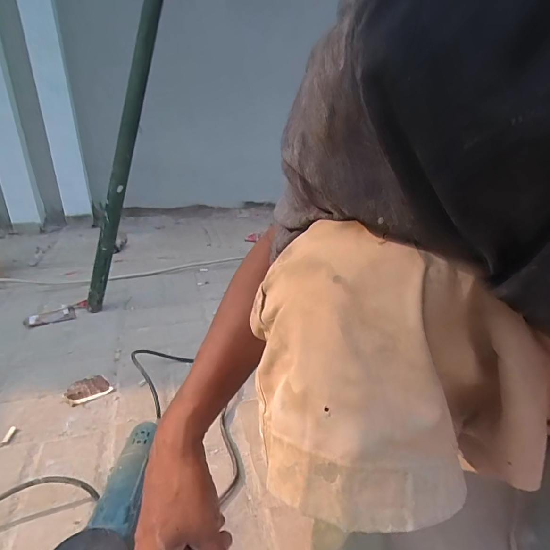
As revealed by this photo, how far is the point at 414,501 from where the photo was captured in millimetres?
174

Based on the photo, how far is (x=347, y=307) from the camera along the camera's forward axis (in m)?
0.17

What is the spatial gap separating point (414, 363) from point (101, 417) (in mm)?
662

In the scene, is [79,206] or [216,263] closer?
[216,263]

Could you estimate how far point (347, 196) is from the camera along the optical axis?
0.557ft

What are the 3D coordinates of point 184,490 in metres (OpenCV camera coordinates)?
(-0.071, 0.170, 0.290)

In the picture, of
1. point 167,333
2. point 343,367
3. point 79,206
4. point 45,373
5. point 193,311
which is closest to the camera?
point 343,367

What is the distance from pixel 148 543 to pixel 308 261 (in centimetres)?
26.6

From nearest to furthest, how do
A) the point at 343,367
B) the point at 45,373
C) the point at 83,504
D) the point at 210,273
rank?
the point at 343,367
the point at 83,504
the point at 45,373
the point at 210,273

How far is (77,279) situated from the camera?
1164mm

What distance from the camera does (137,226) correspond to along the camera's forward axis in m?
1.67

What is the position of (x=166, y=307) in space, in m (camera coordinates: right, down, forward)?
(-0.311, 0.094, 1.049)

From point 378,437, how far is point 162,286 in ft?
3.59

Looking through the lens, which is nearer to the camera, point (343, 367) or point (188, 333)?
point (343, 367)

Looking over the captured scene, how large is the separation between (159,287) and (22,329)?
0.38 meters

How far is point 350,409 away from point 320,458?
0.03 metres

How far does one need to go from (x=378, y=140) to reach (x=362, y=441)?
0.13 meters

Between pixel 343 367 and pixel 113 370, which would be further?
pixel 113 370

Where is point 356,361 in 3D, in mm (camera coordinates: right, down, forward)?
(38, 40, 170)

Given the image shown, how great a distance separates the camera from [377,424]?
0.550 feet

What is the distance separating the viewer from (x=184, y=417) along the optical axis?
31.2cm

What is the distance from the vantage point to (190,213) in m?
1.80

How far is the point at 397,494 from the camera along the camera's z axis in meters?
0.17
